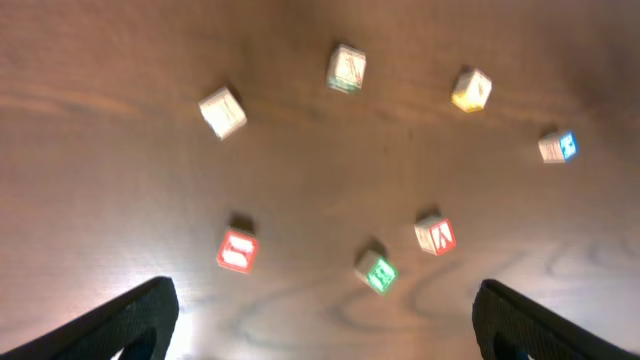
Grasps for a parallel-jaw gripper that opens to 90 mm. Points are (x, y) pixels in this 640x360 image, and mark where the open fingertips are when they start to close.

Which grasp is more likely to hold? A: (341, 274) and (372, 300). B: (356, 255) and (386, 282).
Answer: B

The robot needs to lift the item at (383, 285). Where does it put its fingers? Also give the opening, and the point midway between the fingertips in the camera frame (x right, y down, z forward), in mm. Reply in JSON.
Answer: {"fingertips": [[354, 283], [383, 251]], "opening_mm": 49, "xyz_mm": [53, 99, 371]}

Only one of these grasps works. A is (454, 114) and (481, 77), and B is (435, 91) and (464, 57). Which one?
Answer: A

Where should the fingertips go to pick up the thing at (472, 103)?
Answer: [[460, 67], [472, 117]]

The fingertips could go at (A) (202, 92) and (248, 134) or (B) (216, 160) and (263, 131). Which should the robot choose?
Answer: A

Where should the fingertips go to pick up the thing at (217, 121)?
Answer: [[199, 132], [244, 101]]

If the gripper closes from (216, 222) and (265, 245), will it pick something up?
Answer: Yes

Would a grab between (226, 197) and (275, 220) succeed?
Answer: No

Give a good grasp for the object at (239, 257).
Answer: [[210, 238], [260, 253]]

